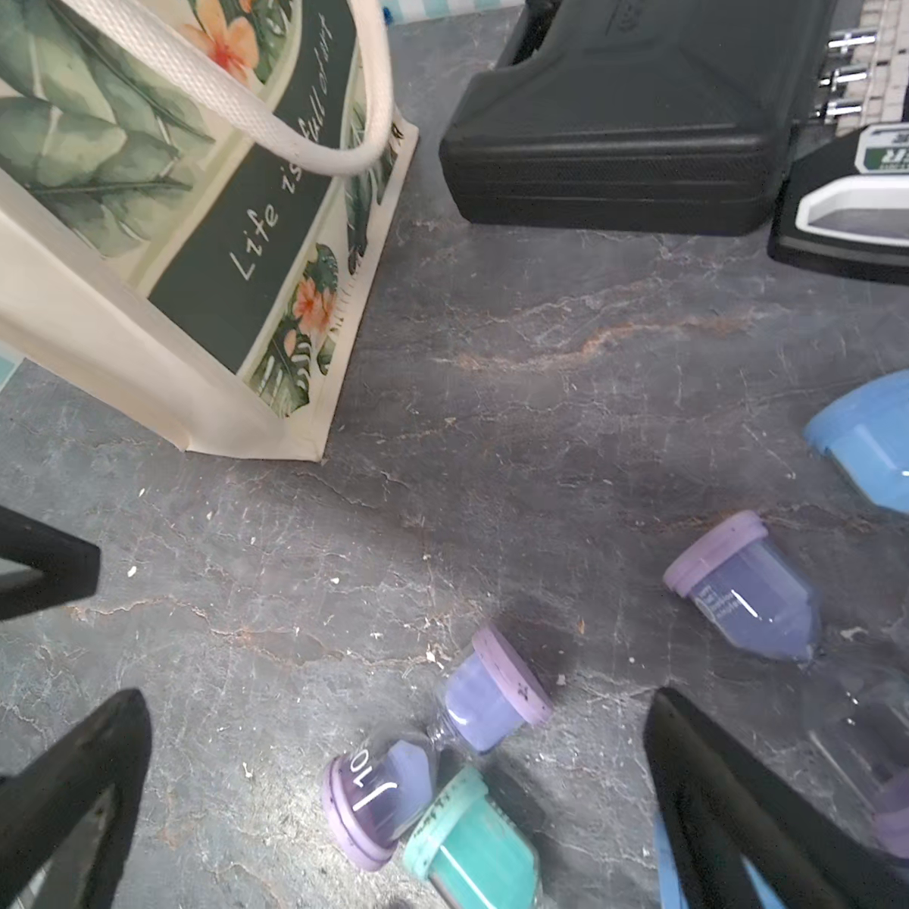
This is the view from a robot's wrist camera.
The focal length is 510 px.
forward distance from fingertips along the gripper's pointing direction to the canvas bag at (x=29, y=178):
14.0 centimetres.
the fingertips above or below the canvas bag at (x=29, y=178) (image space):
Below.
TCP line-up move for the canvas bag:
Left by 13.5 centimetres, up by 8.5 centimetres.
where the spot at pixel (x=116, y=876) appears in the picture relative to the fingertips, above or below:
Below.
